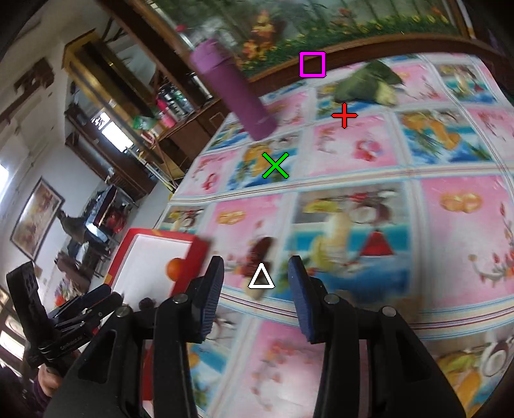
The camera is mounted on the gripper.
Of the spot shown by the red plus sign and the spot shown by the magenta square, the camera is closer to the spot shown by the red plus sign.
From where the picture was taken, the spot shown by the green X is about 301 mm away.
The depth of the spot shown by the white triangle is 192 mm.
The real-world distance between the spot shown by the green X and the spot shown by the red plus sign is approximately 153 mm.
